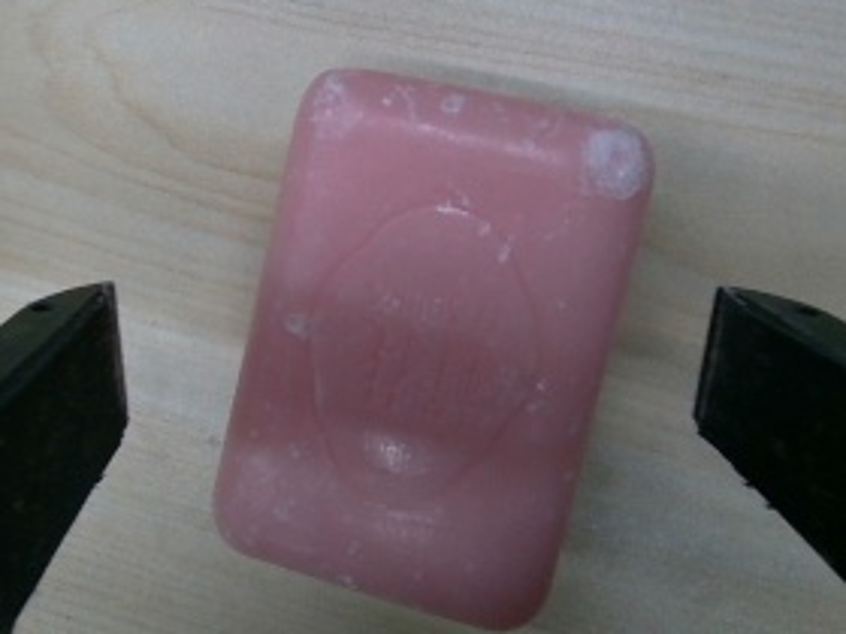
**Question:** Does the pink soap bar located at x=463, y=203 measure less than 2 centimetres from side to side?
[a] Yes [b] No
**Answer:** b

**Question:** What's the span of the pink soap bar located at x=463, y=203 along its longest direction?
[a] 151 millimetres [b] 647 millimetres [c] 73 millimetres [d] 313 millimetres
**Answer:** c

